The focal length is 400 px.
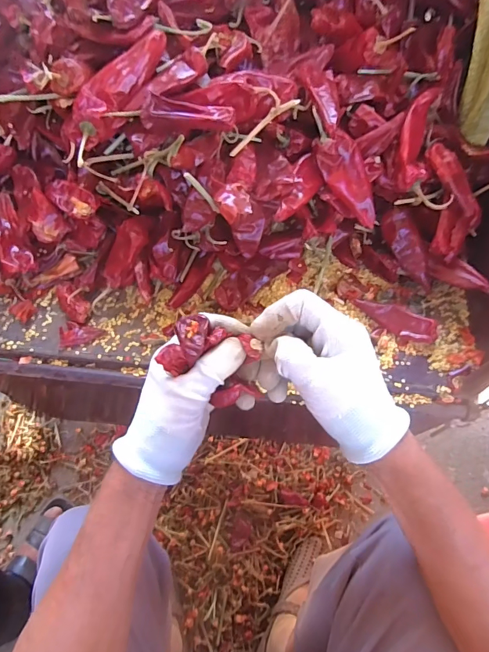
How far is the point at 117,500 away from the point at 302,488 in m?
0.53

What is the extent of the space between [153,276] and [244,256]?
0.10 meters

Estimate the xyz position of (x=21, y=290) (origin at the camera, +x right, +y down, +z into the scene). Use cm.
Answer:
(-23.8, -3.5, 43.3)

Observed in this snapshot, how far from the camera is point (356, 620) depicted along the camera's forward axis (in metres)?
0.36

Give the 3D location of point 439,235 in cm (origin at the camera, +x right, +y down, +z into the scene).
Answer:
(18.9, -8.4, 41.3)

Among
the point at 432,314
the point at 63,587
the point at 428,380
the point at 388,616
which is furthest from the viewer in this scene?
the point at 432,314

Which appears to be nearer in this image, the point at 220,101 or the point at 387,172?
the point at 220,101

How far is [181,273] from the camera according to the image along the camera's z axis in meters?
0.43

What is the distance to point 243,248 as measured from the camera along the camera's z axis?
0.43 meters

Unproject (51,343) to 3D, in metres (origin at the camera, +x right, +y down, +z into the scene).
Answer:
(-0.195, 0.020, 0.403)

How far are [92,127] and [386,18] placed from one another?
0.33 meters

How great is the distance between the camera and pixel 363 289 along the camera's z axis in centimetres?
45.0

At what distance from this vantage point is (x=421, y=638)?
31.3cm

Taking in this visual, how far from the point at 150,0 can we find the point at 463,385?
444mm

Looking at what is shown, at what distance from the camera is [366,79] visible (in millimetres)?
423

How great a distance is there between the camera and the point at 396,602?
0.33m

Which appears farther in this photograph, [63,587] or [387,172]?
[387,172]

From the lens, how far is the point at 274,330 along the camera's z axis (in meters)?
0.29

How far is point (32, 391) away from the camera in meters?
0.81

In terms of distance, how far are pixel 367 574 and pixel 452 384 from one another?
199 mm

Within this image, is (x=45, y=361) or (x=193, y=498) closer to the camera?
(x=45, y=361)

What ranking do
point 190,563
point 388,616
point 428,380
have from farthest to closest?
1. point 190,563
2. point 428,380
3. point 388,616

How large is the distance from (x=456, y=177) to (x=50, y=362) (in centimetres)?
43.0
